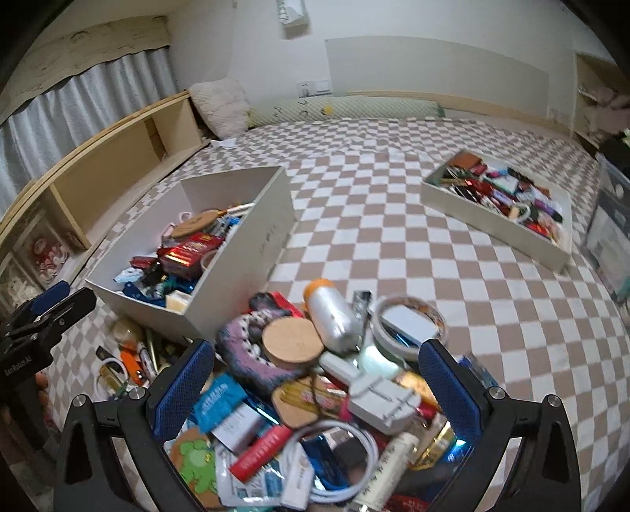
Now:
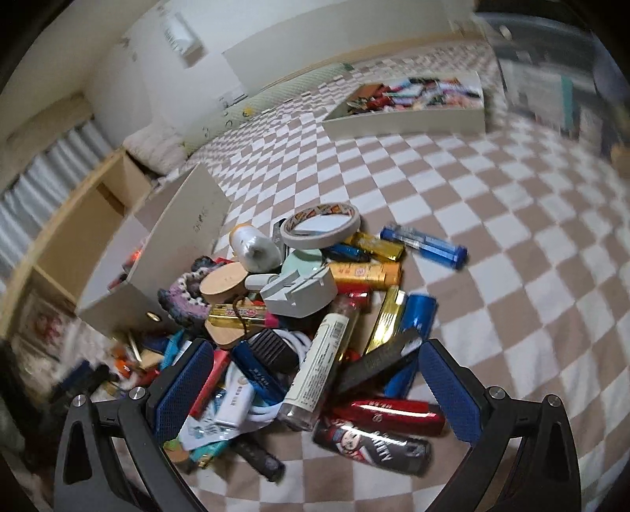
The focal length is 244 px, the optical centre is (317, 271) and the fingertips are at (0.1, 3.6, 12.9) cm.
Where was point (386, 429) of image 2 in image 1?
out of view
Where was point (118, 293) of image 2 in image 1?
[161, 312]
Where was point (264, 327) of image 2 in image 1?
[337, 418]
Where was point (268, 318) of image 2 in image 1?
[344, 412]
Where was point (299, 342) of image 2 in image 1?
[368, 442]
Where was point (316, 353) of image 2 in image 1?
[392, 469]
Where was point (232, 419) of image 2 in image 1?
[298, 503]
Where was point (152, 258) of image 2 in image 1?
[213, 287]
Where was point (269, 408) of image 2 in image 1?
[328, 493]
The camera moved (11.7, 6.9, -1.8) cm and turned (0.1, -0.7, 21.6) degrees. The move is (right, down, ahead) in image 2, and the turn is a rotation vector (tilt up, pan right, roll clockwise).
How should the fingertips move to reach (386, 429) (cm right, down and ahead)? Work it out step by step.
Same point in image 1: out of view, so can't triangulate
Estimated depth ≈ 13.0 cm
Right of the camera ≈ 4.5 cm
Down from the camera ≈ 10.3 cm
Offset = (right, down, depth) − fingertips = (4.5, 10.3, 13.0) − (0.1, 3.6, 12.9) = (4.4, 6.7, 0.1) cm
Is that point where the fingertips would close? no
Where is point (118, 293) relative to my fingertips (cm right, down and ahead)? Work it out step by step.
Same point in image 1: (161, 312)
Lens distortion: too large to triangulate
Estimated depth ≈ 22.6 cm
Right of the camera ≈ -24.6 cm
Down from the camera ≈ 2.8 cm
Offset = (right, down, depth) − fingertips = (-24.6, 2.8, 22.6) − (0.1, 3.6, 12.9) = (-24.7, -0.8, 9.7) cm
Is that point where the fingertips would close? no
